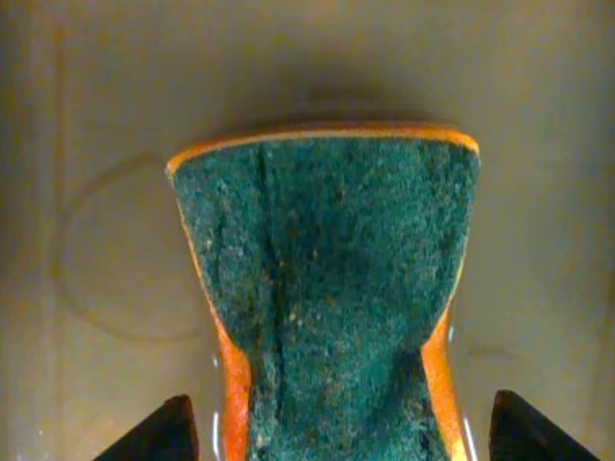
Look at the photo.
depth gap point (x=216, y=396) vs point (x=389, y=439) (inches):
1.3
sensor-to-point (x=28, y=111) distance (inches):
4.5
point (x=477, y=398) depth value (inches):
4.9
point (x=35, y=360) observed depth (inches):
4.9
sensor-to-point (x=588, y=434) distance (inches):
4.9
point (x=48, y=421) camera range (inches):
5.0
